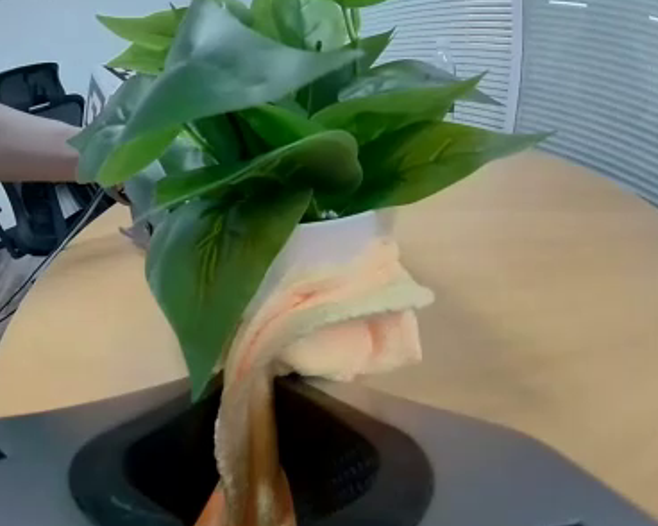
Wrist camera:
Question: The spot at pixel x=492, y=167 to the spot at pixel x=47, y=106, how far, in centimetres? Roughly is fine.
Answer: Estimated: 147 centimetres.

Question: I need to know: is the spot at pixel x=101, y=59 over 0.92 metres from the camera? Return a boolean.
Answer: True

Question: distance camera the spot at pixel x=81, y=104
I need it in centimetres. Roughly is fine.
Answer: Roughly 76 centimetres from the viewpoint.

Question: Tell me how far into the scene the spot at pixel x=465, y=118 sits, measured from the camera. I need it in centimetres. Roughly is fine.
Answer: Around 80 centimetres.

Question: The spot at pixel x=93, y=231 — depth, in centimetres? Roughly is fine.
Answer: 27 centimetres or so.

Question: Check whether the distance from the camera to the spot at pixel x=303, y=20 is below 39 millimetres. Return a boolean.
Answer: False

